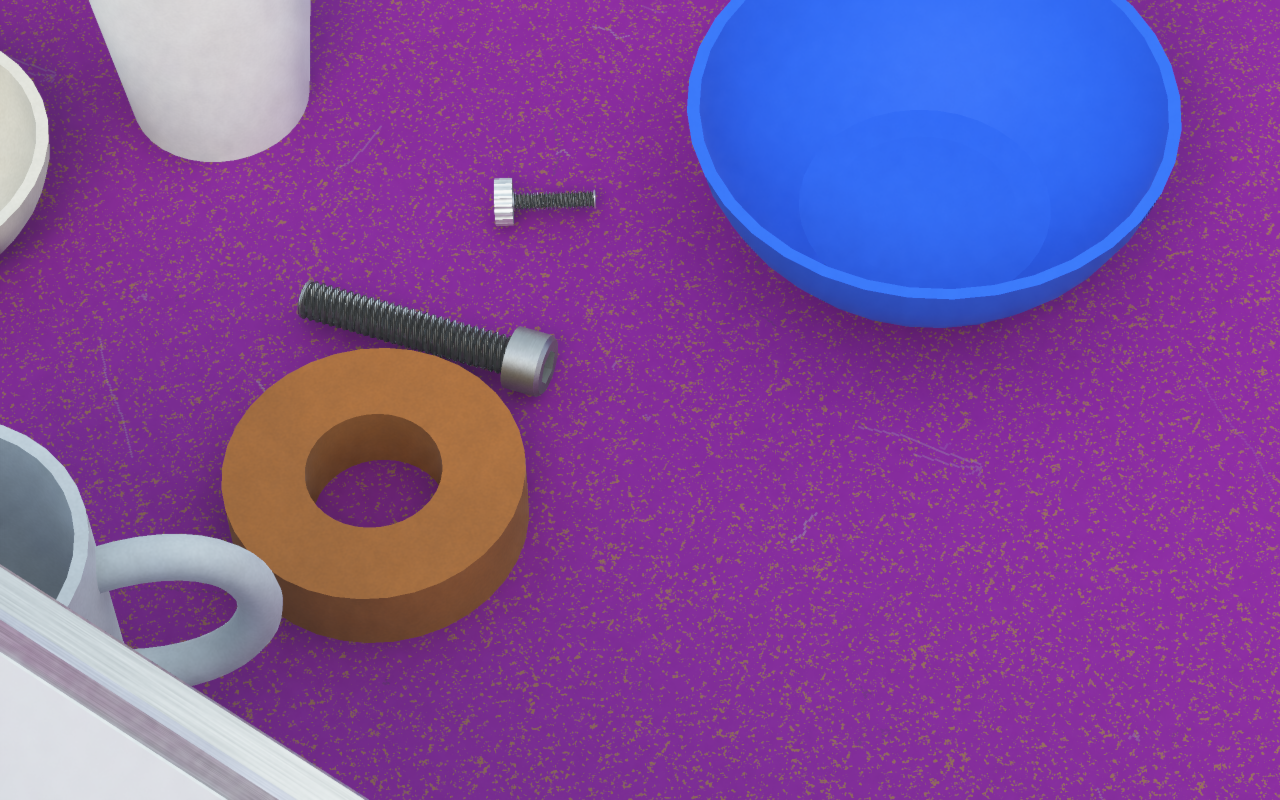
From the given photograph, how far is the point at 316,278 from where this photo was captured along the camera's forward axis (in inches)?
31.24

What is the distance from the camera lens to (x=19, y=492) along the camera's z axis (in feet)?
2.266

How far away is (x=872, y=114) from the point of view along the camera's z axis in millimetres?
815

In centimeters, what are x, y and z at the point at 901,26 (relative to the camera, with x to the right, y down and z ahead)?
(6.7, -9.6, 81.3)

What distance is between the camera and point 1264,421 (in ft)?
2.504

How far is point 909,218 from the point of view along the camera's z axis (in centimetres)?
79.6

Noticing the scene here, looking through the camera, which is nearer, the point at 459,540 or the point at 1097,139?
the point at 459,540

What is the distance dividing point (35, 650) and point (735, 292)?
343 mm

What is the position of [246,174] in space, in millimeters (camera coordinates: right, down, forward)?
(-101, -58, 814)

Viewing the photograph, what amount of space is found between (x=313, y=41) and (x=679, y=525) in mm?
182

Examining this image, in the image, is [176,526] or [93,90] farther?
[93,90]

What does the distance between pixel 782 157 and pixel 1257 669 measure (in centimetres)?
17.9

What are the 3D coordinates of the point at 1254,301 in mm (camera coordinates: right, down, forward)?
(152, -24, 784)

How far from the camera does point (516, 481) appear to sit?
28.88 inches

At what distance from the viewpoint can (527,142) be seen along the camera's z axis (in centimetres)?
81.8

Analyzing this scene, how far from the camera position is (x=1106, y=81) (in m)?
0.793

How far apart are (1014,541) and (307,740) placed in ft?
0.561

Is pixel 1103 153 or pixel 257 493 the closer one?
pixel 257 493

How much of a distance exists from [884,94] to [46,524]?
0.821 feet

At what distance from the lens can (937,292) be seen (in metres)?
0.733

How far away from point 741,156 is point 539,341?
7.3 cm
